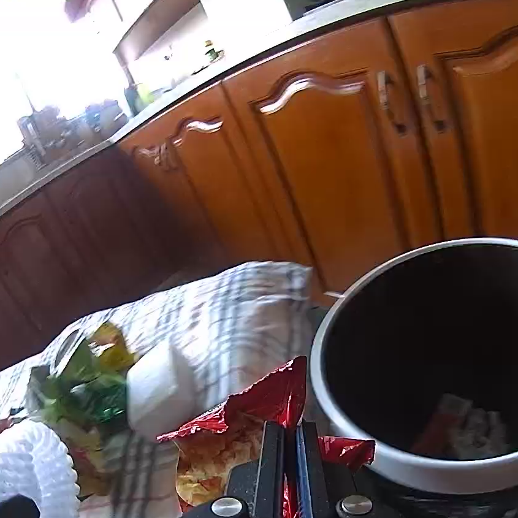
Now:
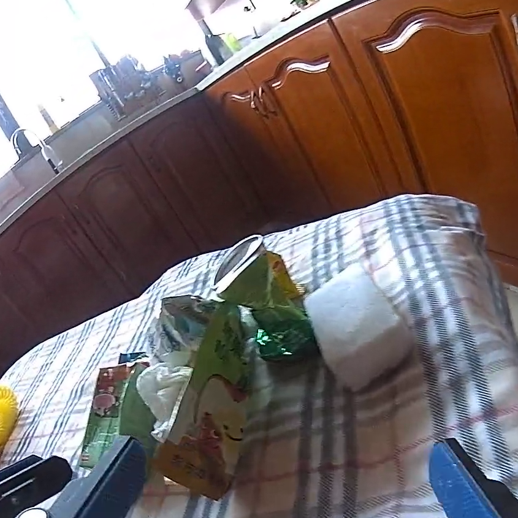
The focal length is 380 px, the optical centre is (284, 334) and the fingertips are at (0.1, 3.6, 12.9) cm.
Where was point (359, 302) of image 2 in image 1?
[157, 374]
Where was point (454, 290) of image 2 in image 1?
[233, 361]
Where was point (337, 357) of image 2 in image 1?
[137, 418]
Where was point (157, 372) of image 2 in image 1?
[24, 425]
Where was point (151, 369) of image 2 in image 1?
[22, 424]
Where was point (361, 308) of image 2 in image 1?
[157, 379]
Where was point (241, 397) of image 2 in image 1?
[86, 446]
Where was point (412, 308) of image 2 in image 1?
[204, 376]
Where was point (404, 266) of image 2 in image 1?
[210, 338]
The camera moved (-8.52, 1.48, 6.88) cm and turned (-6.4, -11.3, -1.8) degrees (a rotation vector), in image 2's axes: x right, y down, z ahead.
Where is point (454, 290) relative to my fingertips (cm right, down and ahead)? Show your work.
In image 1: (233, 361)
Lens distortion: too large to triangulate
Depth ≈ 21.3 cm
Right of the camera ≈ 10.4 cm
Down from the camera ≈ -2.6 cm
Offset = (right, down, depth) - fingertips = (10.4, -2.6, 21.3) - (0.1, 3.6, 12.9) = (10.3, -6.2, 8.4) cm
Would the fingertips close on that exact spot? no
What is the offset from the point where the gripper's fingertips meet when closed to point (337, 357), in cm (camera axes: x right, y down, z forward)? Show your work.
In image 1: (137, 418)
Lens distortion: too large to triangulate
Depth ≈ 20.8 cm
Right of the camera = (x - centre x) · depth / focal length = (337 - 284) · 20.8 / 380 = 2.9 cm
Down from the camera = (y - centre y) · depth / focal length = (357 - 334) · 20.8 / 380 = 1.3 cm
Offset = (right, down, depth) - fingertips = (2.9, 1.3, 20.8) - (0.1, 3.6, 12.9) = (2.8, -2.3, 7.9) cm
Would the fingertips close on that exact spot? no
